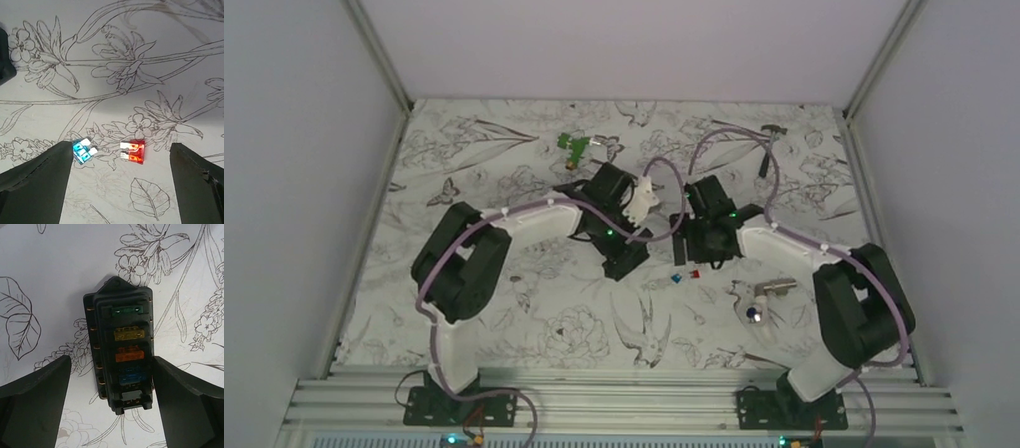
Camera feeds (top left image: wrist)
Robot, how far forward along the tool axis is the loose blue fuse at x=84, y=152 from your fingertips, in millimetres?
17 mm
Along the line the hand is pointing, how far ahead of the fingertips does the loose red fuse at x=132, y=152 lie, in millimetres?
15 mm
Say whether the arm needs to shift left or right to align with the loose red fuse at x=132, y=152.
right
Within 30 mm, is the end effector aimed at the loose blue fuse at x=84, y=152? (yes/no)
no
